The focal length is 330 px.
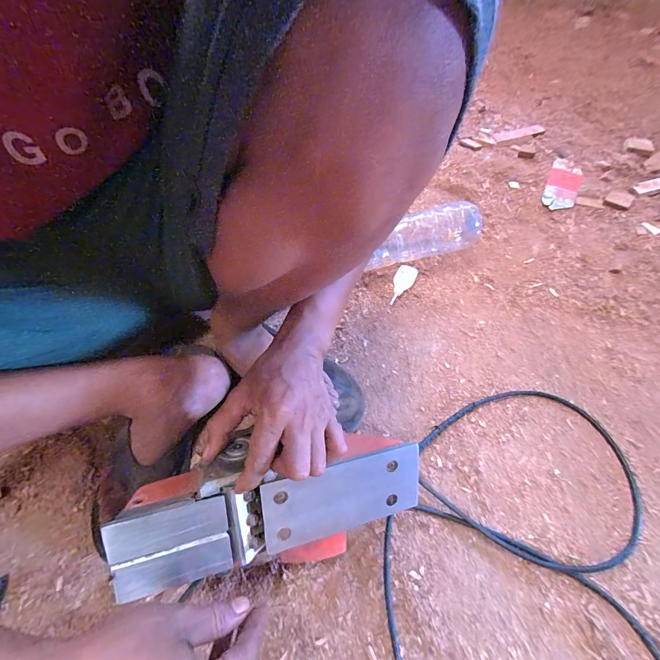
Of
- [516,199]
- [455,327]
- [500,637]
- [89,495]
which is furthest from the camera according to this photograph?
[516,199]

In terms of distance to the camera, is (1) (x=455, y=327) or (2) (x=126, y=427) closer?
(2) (x=126, y=427)

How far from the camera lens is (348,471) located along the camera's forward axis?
1.071 feet

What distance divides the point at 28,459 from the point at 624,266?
1072 mm

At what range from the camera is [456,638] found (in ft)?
1.119

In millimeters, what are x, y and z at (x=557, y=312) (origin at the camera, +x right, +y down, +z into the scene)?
(399, -31, 573)

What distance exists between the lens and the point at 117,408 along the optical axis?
1.188 ft

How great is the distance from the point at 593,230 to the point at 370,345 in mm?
576

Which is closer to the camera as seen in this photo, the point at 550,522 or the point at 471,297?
the point at 550,522

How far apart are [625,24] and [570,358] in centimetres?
199.2

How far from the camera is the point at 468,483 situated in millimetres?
424

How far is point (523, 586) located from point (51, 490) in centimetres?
60.6

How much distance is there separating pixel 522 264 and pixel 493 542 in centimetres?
49.6

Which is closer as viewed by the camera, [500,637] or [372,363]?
[500,637]

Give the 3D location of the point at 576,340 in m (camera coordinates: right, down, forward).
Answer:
(0.409, 0.017, 0.541)

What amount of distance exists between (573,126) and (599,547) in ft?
3.455

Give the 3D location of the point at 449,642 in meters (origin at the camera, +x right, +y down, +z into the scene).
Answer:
(0.124, 0.325, 0.339)

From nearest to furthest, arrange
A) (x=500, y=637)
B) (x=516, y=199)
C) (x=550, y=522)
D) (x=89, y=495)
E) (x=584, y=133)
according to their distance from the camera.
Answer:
1. (x=500, y=637)
2. (x=550, y=522)
3. (x=89, y=495)
4. (x=516, y=199)
5. (x=584, y=133)

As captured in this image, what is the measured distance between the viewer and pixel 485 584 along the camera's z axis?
36.6 cm

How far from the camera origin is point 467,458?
1.441ft

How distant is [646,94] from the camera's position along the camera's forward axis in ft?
3.263

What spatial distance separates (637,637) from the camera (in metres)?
0.335

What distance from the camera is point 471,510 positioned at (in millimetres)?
406
